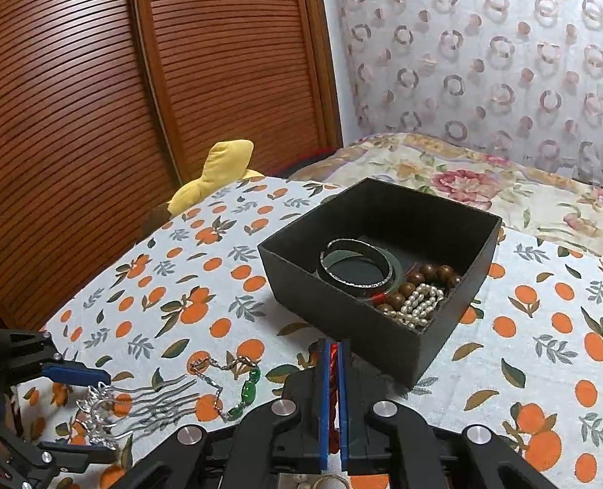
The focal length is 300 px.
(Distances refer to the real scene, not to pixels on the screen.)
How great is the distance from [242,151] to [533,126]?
5.897 feet

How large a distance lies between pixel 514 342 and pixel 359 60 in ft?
7.42

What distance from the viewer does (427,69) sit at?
1.63 meters

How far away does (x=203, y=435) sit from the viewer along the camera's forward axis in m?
0.06

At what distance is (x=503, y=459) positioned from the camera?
0.145ft

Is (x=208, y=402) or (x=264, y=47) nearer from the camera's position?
(x=208, y=402)

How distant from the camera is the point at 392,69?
1780 millimetres

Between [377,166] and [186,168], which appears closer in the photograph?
[186,168]

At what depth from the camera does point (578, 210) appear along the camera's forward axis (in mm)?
709

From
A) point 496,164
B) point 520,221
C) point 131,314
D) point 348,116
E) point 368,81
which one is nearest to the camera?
point 131,314

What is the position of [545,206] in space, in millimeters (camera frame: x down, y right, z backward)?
(-156, 812, -761)

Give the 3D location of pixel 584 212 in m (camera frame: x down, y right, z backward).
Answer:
(-0.150, 0.974, -0.694)

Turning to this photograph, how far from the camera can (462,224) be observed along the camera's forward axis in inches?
8.18

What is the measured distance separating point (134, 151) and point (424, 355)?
2.912 feet

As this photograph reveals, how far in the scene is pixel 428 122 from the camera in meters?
1.84

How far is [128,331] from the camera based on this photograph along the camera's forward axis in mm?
246

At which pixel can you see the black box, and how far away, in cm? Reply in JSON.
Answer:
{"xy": [335, 317], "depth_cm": 17.7}

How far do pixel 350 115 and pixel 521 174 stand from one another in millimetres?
1518
